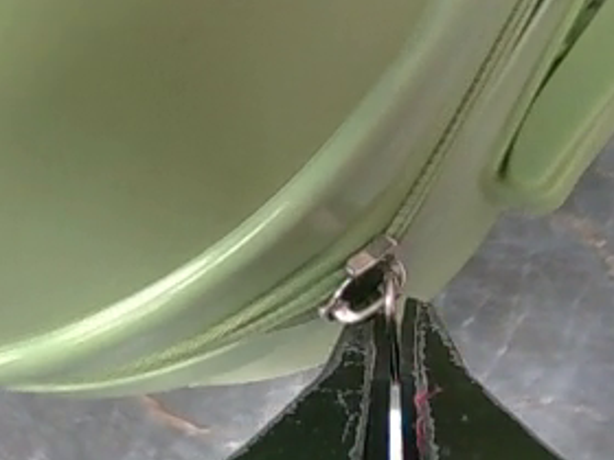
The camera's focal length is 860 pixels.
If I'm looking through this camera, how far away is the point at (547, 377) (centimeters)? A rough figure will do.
approx. 23 cm
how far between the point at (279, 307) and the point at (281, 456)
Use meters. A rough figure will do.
approx. 0.05 m
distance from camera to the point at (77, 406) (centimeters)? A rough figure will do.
approx. 28 cm
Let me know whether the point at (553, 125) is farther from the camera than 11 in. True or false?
false
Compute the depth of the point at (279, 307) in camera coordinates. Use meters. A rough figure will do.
approx. 0.13 m
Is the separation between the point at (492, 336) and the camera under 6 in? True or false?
false
